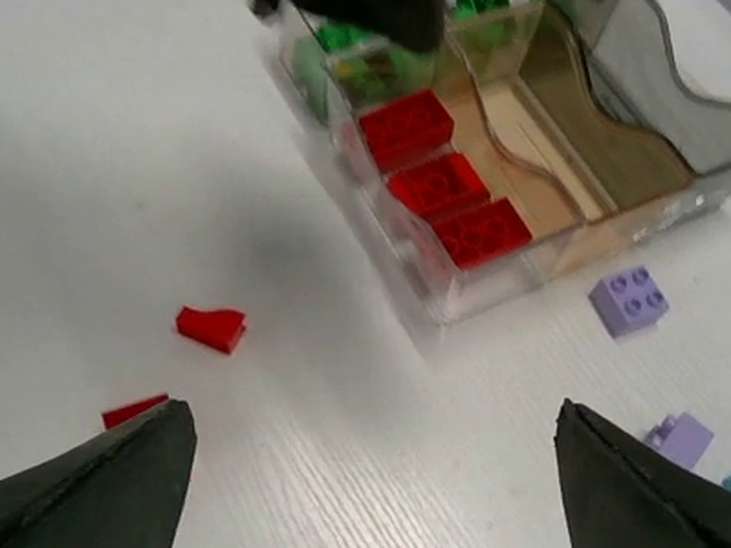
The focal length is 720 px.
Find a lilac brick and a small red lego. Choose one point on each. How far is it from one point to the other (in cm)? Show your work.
Lilac brick: at (629, 301), depth ≈ 41.4 cm
Small red lego: at (409, 127), depth ≈ 44.5 cm
Offset across the image ≈ 16.7 cm
Depth offset = 44.5 − 41.4 = 3.1 cm
Straight-line distance = √(offset across the image² + depth offset²) = √(16.7² + 3.1²) = 17.0 cm
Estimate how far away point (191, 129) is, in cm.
44.9
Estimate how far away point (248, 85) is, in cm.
47.2
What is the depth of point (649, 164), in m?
0.427
